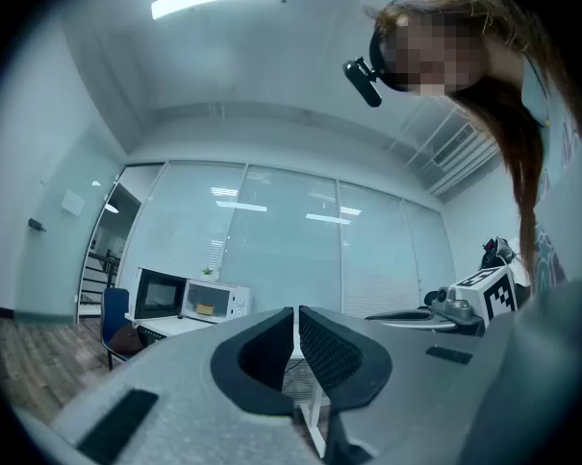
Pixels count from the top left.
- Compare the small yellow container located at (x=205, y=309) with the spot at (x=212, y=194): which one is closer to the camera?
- The small yellow container located at (x=205, y=309).
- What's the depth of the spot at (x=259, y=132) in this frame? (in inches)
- 70.1 inches.
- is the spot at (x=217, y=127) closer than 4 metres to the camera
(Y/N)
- Y.
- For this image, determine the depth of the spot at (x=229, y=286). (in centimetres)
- 80.9 centimetres.
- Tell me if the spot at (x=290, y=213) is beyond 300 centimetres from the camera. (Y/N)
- N.
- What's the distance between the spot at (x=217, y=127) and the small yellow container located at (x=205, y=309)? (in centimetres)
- 231.2 centimetres.
